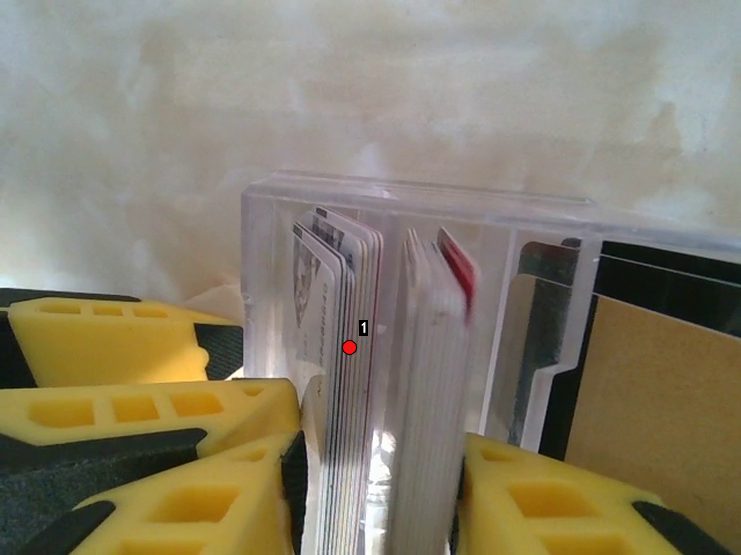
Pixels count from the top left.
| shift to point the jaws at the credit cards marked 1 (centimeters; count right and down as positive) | (-0.5, -2.2) |
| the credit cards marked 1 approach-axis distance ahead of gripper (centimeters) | 0.7 |
